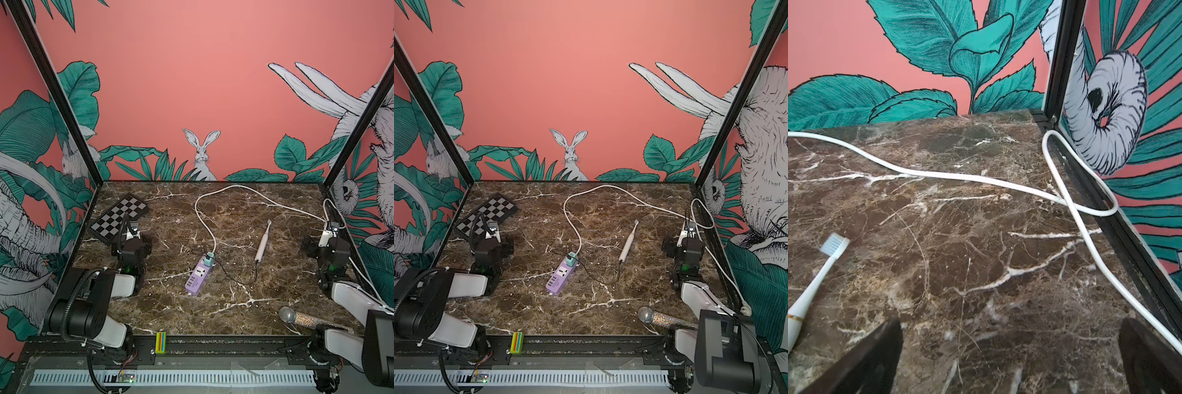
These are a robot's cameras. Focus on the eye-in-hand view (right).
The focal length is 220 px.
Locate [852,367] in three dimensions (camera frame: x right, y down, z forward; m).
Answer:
(-0.039, 0.048, 0.070)

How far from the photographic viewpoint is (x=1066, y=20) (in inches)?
14.63

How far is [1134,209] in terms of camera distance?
0.313 m

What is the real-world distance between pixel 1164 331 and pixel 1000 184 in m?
0.232

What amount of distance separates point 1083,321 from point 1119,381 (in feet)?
0.156

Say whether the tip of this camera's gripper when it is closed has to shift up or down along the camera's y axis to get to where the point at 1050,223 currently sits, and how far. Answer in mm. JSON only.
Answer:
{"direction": "up", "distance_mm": 22}

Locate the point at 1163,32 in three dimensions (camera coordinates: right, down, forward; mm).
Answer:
(213, -183, 245)

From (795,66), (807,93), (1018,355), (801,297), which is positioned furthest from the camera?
(807,93)

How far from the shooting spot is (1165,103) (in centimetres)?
25.2

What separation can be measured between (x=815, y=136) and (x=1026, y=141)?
1.104 feet

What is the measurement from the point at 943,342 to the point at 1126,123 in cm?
35.5

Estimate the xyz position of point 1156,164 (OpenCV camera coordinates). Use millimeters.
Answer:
(231, -40, 273)

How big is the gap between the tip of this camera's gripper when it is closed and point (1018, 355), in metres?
0.120

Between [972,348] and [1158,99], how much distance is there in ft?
1.110

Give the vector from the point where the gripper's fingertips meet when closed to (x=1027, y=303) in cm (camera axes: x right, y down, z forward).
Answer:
(3.1, 4.5, 11.7)

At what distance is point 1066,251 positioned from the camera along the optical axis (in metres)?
0.244

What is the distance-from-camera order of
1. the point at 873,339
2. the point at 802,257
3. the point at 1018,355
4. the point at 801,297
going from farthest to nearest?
1. the point at 802,257
2. the point at 801,297
3. the point at 1018,355
4. the point at 873,339

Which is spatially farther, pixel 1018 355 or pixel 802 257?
pixel 802 257

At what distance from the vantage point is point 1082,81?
1.312 feet

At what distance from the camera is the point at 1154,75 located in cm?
26.1

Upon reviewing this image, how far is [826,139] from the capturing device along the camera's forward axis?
1.237 feet

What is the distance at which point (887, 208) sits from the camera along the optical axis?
29.2cm

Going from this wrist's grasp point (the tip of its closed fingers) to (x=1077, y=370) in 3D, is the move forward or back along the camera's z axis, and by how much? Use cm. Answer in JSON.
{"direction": "forward", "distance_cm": 8.1}

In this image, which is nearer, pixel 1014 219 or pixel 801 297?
pixel 801 297

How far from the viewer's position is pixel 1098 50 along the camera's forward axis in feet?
1.152

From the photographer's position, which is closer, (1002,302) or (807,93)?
(1002,302)

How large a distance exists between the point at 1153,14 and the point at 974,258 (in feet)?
1.145
